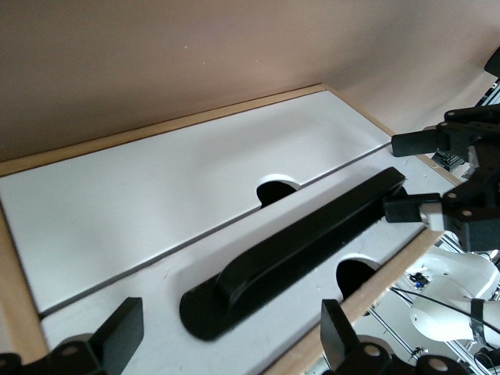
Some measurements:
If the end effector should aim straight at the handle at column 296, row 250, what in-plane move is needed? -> Right: 3.8 cm, up: 2.3 cm
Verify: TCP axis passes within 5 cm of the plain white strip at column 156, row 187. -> No
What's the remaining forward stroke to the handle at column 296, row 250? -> 2.6 cm
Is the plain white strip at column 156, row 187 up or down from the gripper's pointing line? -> Up
